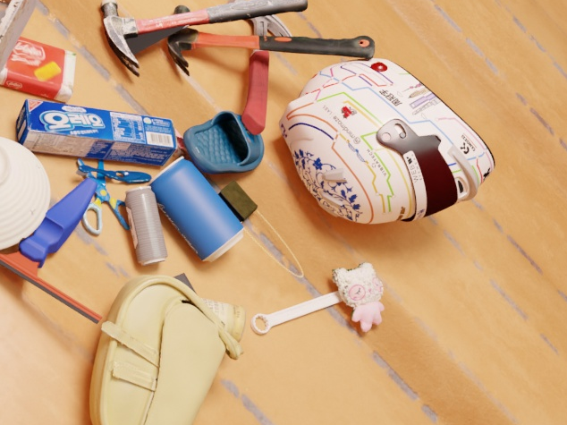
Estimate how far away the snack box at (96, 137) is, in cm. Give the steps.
Edges: (16, 124), (177, 144)
Real size across the view ≈ 23.4 cm
Size in the image = √((177 - 16)² + (144 - 124)²) = 162 px
Focal length ≈ 820 px
Depth = focal length × real size / size in the image = 820 × 23.4 / 162 = 118.4 cm
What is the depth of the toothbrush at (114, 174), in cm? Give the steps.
Edges: (77, 169), (150, 180)
Real size across the view ≈ 10.7 cm
Size in the image = √((150 - 77)² + (180 - 169)²) = 74 px
Depth = focal length × real size / size in the image = 820 × 10.7 / 74 = 118.6 cm
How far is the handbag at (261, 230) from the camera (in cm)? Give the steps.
Edges: (226, 184), (300, 278)
Real size across the view ≈ 18.3 cm
Size in the image = √((300 - 226)² + (278 - 184)²) = 120 px
Depth = focal length × real size / size in the image = 820 × 18.3 / 120 = 125.0 cm
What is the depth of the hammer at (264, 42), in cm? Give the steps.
Edges: (173, 11), (374, 44)
Real size across the view ≈ 32.5 cm
Size in the image = √((374 - 173)² + (44 - 11)²) = 204 px
Depth = focal length × real size / size in the image = 820 × 32.5 / 204 = 130.6 cm
